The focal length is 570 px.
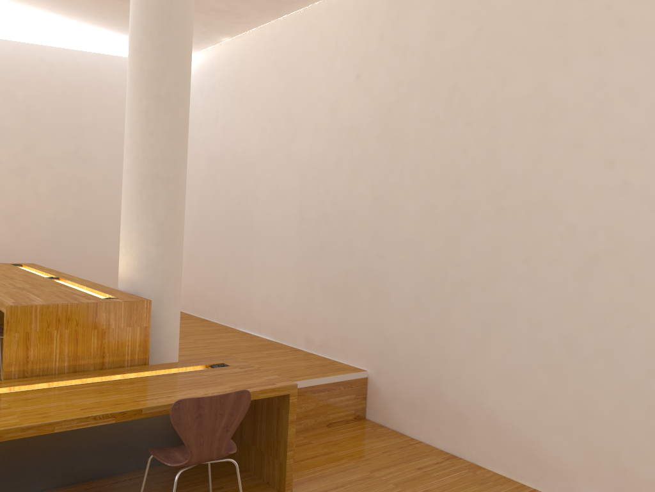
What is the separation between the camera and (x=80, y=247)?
6.57 m

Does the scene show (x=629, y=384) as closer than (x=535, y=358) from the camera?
Yes

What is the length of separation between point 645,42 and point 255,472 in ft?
10.3

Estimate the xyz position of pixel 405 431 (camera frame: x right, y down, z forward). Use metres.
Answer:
(0.57, 1.35, 4.13)

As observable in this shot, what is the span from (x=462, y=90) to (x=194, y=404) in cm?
266

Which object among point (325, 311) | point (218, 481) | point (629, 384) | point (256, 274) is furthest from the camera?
point (256, 274)

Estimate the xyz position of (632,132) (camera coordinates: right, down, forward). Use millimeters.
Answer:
(1589, -591, 2952)

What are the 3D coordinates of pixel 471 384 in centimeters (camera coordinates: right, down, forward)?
(94, 90, 370)

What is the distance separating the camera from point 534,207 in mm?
3380

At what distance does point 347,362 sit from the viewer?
184 inches

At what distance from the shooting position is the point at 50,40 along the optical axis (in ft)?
20.9

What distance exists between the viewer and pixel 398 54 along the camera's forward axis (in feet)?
14.1

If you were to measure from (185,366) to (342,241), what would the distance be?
1.86m

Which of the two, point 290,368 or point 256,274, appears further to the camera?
point 256,274

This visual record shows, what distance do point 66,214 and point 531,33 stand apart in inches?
207

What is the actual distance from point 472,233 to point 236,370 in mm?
1736

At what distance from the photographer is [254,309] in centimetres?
582

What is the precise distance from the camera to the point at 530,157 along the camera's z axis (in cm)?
341

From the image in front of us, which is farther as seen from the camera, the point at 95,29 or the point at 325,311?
the point at 95,29

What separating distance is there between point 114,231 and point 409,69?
167 inches

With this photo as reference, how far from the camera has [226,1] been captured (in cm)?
529

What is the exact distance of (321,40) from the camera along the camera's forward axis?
506 cm

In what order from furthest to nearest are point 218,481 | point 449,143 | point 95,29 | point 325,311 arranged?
point 95,29, point 325,311, point 449,143, point 218,481
